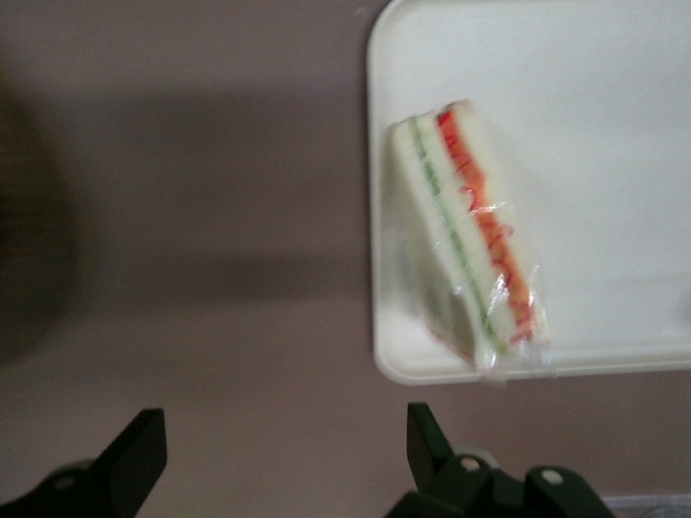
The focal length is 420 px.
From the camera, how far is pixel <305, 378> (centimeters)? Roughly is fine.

34 centimeters.

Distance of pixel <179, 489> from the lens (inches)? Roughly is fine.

16 inches.

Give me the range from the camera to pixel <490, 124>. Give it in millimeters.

260 millimeters.

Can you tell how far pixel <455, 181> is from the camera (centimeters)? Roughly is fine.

21 centimeters.

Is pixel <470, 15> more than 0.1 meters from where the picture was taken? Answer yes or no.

Yes.

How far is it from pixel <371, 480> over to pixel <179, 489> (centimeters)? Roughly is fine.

18 centimeters.

